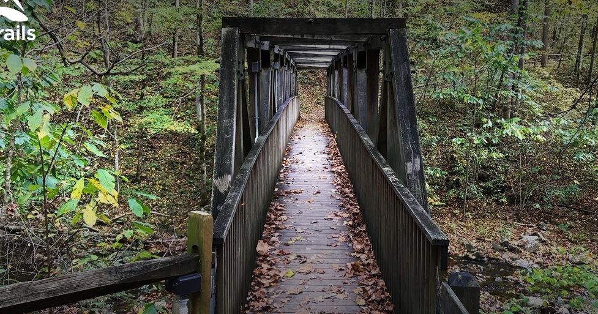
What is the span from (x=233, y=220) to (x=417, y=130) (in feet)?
10.4

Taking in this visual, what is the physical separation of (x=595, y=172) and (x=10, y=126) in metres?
16.3

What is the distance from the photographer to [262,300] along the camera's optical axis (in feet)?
16.3

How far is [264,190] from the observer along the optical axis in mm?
7203

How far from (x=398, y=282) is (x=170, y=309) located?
18.3 ft

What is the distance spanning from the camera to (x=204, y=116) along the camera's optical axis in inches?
617

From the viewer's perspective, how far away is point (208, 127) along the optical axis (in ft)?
62.0

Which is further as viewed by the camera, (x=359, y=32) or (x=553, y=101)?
(x=553, y=101)

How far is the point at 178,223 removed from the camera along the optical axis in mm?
14386

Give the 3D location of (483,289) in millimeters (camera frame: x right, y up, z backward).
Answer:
(3991, -2868, -9410)

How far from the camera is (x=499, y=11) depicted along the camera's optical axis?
72.2ft

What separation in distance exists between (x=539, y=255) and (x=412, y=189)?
7732mm

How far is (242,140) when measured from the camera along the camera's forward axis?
25.2 feet

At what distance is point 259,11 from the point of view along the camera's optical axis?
21.4 meters

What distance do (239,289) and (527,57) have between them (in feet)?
36.9

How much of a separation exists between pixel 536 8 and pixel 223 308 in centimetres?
2159

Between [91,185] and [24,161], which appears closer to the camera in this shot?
[91,185]

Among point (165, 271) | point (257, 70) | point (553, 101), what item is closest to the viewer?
point (165, 271)

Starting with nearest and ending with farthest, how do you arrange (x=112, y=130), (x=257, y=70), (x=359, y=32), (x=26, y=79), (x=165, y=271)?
(x=165, y=271)
(x=26, y=79)
(x=359, y=32)
(x=257, y=70)
(x=112, y=130)

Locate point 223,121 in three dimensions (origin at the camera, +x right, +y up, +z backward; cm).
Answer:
(-104, 49, -605)

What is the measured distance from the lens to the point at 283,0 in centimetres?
2303

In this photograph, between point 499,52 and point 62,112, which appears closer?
point 499,52

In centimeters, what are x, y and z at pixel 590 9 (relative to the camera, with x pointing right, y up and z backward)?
(291, 148, -437)
